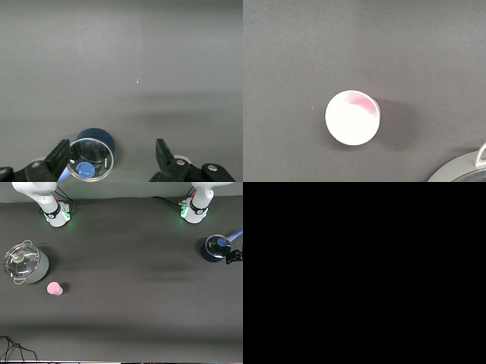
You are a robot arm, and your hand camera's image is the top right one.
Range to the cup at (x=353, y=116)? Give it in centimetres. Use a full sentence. In camera coordinates, the cup at (x=353, y=116) has a depth of 54.5 centimetres.
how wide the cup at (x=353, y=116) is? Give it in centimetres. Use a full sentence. The width of the cup at (x=353, y=116) is 7.8 centimetres.
